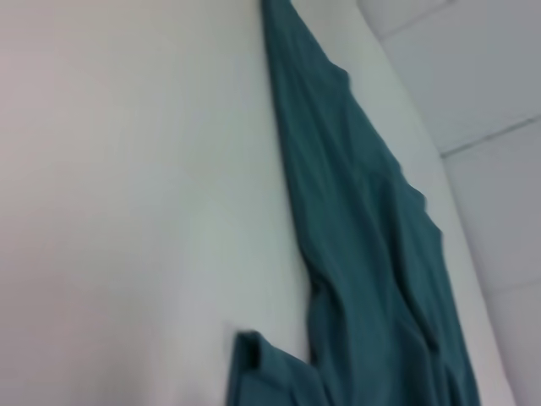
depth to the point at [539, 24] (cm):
104
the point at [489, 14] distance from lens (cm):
103
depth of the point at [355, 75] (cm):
74
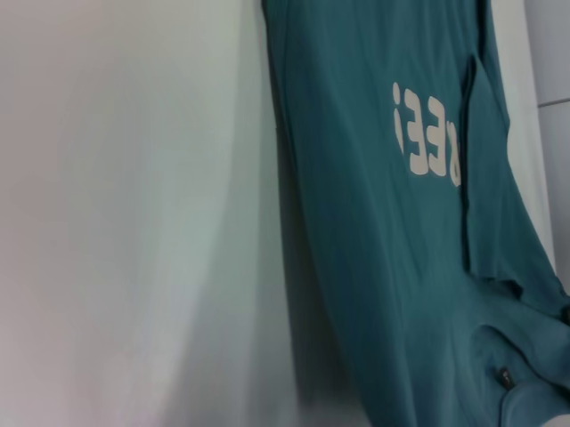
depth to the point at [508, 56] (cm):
70
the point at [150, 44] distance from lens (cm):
17
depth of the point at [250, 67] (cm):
21
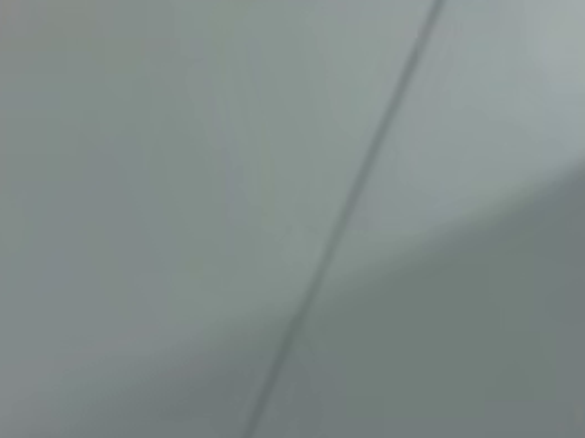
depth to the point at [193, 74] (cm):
121
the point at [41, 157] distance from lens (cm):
113
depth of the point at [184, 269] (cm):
120
